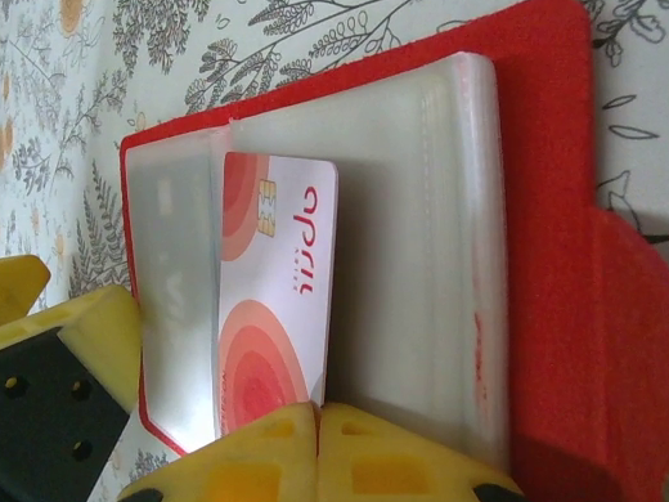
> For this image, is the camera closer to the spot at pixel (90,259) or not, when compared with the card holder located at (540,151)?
no
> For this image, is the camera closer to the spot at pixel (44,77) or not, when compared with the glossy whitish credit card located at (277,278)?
no
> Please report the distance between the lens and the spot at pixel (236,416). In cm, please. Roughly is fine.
approx. 12 cm
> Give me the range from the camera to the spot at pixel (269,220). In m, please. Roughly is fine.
approx. 0.10 m
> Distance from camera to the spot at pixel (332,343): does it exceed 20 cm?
no
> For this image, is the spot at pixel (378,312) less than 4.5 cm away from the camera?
no
